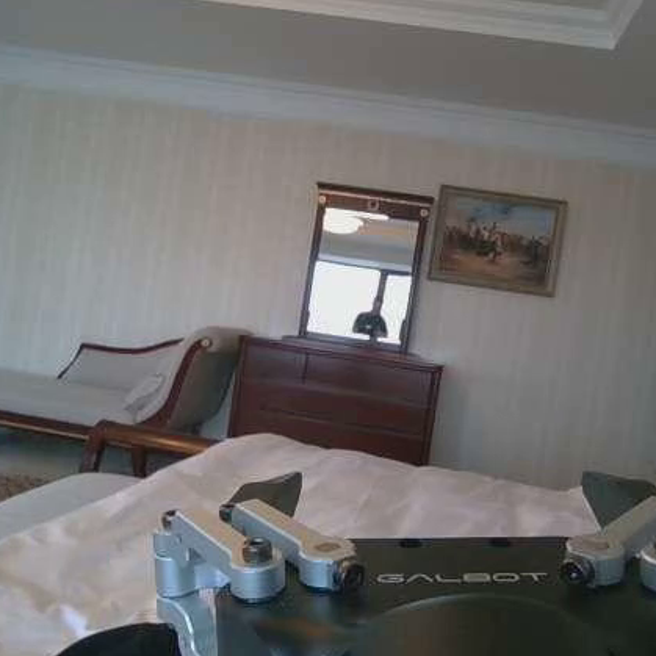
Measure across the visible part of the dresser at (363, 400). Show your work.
Actual size ≈ 110.0 cm
Edge pixels: (235, 381), (434, 412)
Size in the image = √((434 − 235)² + (412 − 381)²) = 201 px
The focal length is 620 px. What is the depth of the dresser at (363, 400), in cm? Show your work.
Depth = focal length × actual size / size in the image = 620 × 110.0 / 201 = 339.3 cm
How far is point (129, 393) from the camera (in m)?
3.536
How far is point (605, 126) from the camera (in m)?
3.667
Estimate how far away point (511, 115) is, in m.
3.694
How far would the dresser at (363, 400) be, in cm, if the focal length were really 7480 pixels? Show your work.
Depth = focal length × actual size / size in the image = 7480 × 110.0 / 201 = 4093.5 cm
